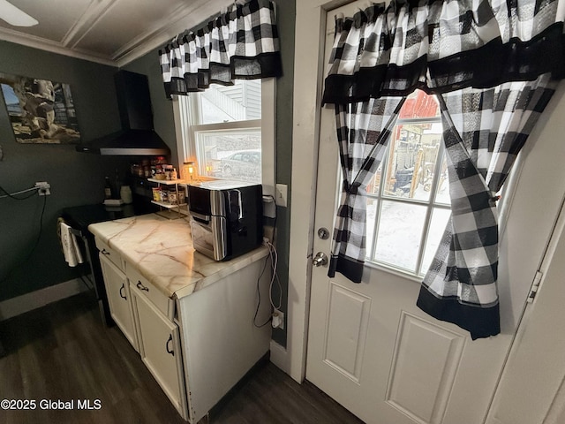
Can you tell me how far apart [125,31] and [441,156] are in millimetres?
2152

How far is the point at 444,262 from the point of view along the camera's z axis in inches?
30.7

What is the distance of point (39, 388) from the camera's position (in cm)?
132

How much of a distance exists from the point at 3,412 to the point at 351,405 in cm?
188

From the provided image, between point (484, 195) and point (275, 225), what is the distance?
35.7 inches

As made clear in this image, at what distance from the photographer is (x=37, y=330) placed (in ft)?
5.66

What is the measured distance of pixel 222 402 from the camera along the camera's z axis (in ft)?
4.07

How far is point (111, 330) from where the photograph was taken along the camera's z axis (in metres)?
1.75

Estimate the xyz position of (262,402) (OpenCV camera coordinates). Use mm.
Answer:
(-114, 1095, 1280)

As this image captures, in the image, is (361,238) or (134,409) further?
(134,409)

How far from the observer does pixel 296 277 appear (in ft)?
4.11

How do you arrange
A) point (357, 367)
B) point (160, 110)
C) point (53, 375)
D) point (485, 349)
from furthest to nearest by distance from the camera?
point (160, 110) > point (53, 375) > point (357, 367) > point (485, 349)

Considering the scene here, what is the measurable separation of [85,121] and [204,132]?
4.21ft

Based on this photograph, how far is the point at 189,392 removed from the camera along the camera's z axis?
1.05 meters

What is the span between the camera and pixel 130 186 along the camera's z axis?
2211 mm

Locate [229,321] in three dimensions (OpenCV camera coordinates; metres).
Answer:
(-0.28, 0.58, 1.19)

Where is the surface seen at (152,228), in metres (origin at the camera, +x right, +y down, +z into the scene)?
(-0.91, 0.11, 1.56)

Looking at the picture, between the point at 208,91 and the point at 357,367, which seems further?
the point at 208,91

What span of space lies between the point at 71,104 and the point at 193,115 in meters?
1.21

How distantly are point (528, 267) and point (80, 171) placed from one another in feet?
9.84

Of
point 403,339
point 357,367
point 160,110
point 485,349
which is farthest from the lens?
point 160,110

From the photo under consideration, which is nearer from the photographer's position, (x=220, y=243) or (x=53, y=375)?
(x=220, y=243)

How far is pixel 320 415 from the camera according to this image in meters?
1.22
